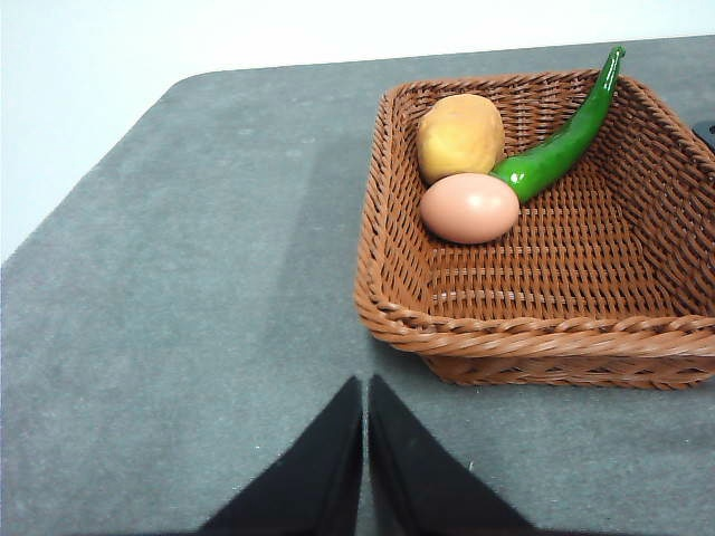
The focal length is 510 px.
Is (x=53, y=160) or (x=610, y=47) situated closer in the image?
(x=610, y=47)

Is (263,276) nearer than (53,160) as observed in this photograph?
Yes

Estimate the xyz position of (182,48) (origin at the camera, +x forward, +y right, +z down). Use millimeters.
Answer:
(681, -245, -294)

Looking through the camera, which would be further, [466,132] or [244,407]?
[466,132]

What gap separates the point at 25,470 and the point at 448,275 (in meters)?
0.235

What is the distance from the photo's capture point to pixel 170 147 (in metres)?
0.506

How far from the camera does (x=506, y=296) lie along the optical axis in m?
0.286

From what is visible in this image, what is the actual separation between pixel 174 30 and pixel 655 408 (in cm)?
69.0

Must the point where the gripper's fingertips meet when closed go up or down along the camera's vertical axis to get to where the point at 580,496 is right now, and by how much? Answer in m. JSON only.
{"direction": "down", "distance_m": 0.062}

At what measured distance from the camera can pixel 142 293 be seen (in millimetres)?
329

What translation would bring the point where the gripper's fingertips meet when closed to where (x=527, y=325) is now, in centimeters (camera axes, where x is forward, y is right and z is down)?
(7.1, 6.1, -0.8)

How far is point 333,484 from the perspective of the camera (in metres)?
0.080

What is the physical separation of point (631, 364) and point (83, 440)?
254 mm

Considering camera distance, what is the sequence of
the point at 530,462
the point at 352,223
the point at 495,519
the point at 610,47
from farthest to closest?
the point at 610,47 → the point at 352,223 → the point at 530,462 → the point at 495,519

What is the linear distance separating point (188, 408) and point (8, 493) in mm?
82

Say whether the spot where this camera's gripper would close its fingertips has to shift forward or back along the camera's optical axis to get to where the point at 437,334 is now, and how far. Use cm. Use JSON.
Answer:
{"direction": "forward", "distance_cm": 7.4}

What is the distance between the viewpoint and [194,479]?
22.4cm

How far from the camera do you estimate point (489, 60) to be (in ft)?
2.117

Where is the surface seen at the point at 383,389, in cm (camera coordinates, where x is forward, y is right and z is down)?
(11.3, 0.4, 2.7)

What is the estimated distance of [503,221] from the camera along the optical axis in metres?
0.303

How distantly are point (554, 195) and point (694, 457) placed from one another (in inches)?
7.79

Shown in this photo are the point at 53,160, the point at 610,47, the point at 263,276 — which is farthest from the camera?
the point at 53,160

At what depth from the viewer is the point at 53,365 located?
0.284 metres

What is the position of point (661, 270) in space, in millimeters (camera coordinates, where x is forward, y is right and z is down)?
(289, 168, 1)

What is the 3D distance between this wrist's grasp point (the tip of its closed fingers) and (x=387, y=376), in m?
0.140

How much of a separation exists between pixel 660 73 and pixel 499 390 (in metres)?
0.493

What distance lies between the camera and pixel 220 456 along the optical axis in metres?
0.232
